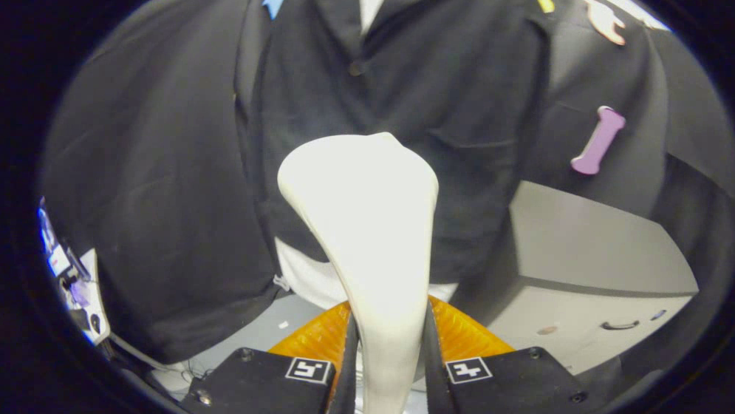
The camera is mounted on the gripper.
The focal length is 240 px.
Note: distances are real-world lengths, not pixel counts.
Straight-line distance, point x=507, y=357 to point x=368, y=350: 7.4 centimeters.
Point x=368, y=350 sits 10.6 centimeters from the camera.
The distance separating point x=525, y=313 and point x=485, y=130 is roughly 24.7 centimeters.
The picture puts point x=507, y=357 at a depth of 5.8 centimeters.
